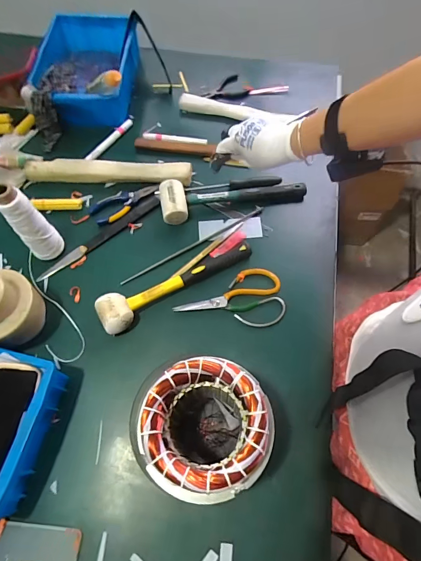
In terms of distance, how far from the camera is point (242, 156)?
553mm

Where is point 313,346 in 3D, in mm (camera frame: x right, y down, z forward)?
(174, 112, 583)

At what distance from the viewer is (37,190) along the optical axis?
71.8cm

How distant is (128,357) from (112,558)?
26.5 cm

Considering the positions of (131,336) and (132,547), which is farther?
(131,336)

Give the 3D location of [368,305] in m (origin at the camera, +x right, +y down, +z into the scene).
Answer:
(0.234, 0.038, 0.512)

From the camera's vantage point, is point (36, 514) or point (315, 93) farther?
point (315, 93)

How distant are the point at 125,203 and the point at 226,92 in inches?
15.34

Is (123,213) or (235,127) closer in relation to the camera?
(235,127)

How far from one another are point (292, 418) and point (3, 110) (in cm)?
89.1

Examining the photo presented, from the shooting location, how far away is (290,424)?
1.709ft

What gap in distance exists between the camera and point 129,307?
1.868 ft

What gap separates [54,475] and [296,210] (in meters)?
0.609

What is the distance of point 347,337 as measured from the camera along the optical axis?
1.621 ft

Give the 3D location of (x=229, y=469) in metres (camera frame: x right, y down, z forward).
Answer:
(0.019, 0.186, 0.339)

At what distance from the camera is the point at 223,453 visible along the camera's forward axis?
1.596 feet

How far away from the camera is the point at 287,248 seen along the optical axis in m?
0.646

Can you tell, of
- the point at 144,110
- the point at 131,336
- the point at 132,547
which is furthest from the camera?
the point at 144,110

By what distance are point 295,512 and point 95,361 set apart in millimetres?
369

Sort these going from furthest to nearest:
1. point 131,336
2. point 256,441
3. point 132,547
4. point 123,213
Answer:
point 123,213, point 131,336, point 132,547, point 256,441

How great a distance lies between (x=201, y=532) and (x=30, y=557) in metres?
0.222

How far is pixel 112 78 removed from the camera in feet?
2.055

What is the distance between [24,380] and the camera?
1.530 ft
